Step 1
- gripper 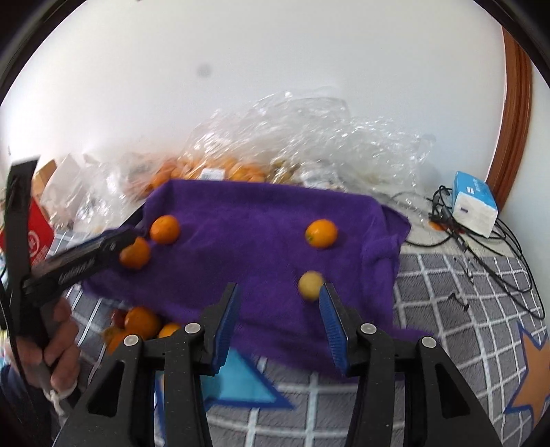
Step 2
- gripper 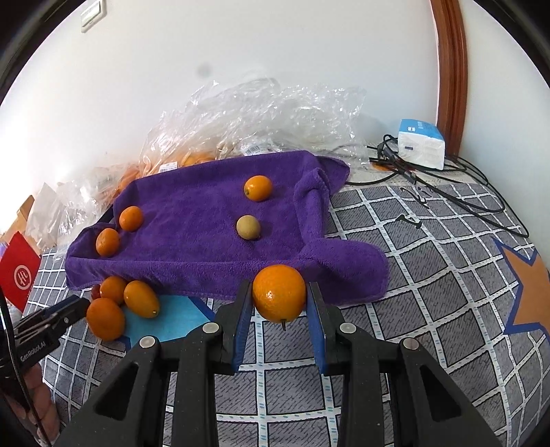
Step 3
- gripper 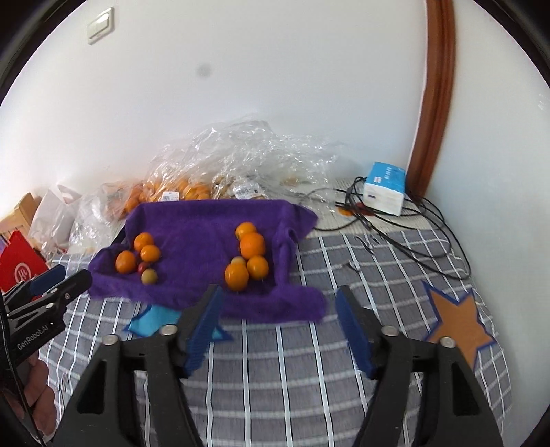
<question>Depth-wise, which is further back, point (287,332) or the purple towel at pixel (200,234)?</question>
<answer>purple towel at pixel (200,234)</answer>
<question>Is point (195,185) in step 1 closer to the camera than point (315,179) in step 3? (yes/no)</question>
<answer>Yes.</answer>
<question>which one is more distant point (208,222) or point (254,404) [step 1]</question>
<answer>point (208,222)</answer>
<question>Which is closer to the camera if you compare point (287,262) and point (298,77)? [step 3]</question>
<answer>point (287,262)</answer>
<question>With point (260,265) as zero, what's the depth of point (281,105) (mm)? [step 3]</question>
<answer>119</answer>
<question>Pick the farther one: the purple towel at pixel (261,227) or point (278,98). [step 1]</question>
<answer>point (278,98)</answer>
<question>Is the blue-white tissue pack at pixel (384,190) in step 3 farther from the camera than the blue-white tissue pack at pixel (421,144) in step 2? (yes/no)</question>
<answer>Yes.</answer>
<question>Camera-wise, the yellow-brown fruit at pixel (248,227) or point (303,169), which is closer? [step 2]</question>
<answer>yellow-brown fruit at pixel (248,227)</answer>
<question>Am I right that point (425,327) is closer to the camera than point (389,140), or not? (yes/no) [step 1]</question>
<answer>Yes.</answer>
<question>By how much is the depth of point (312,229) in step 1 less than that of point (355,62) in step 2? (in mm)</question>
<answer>80</answer>
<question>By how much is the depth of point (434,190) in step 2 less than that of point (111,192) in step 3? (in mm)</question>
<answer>149</answer>
